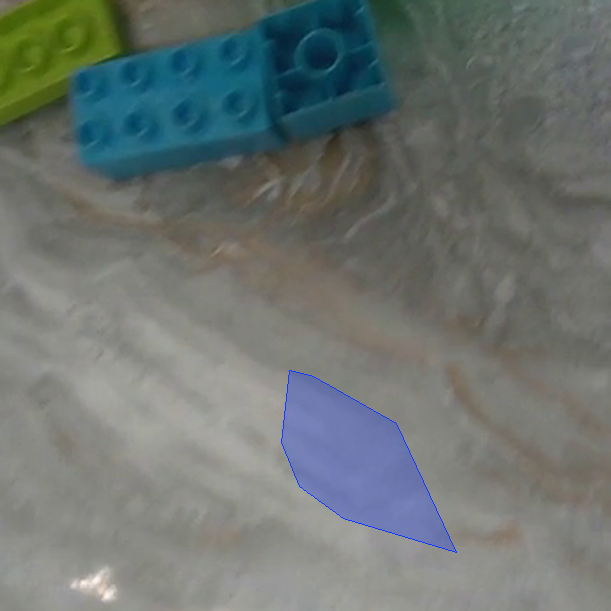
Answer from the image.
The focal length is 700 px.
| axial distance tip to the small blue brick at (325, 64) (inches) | 5.6 |
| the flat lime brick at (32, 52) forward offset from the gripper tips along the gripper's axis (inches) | 7.2 |
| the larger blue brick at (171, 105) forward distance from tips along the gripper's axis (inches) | 5.7 |
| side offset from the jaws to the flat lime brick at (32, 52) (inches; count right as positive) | -3.7 |
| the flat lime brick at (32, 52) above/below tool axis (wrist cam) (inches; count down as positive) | -2.2 |
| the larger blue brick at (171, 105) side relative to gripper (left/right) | left |
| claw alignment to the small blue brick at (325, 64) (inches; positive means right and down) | (0.2, -2.1) |
